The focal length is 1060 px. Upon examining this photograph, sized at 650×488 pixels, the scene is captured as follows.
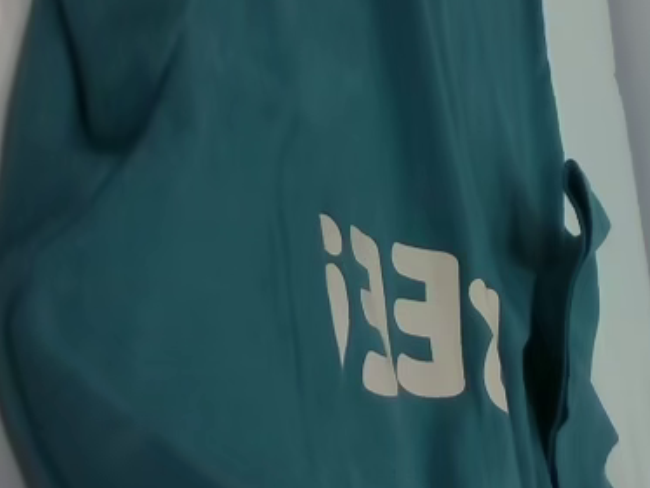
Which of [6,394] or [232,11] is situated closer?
[6,394]

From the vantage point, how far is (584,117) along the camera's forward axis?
756 millimetres

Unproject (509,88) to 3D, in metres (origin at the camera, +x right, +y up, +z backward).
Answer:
(0.096, 0.081, -0.554)

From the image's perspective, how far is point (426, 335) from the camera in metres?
0.374

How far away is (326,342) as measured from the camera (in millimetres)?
298

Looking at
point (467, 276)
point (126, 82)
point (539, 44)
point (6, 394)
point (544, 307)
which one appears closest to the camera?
point (6, 394)

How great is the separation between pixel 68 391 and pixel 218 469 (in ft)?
0.183

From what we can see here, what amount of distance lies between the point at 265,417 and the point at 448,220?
0.498ft

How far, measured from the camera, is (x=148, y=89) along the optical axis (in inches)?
8.67

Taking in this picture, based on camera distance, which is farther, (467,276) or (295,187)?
(467,276)

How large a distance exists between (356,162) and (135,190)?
0.497ft

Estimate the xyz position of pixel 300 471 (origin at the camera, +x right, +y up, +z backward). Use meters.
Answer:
(-0.006, -0.059, -0.271)

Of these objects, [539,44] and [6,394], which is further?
[539,44]

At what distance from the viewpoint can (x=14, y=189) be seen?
201mm

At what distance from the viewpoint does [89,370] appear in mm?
194

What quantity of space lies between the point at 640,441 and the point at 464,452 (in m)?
0.412

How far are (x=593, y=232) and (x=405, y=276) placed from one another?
0.146 m

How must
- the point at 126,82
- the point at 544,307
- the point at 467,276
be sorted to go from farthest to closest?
the point at 544,307 → the point at 467,276 → the point at 126,82

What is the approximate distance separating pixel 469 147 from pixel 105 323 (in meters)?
0.295

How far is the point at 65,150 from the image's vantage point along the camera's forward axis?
206 mm

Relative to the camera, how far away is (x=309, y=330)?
0.949 feet

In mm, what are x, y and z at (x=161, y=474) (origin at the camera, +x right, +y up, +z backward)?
(-31, -44, -200)

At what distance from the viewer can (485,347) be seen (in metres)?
0.390
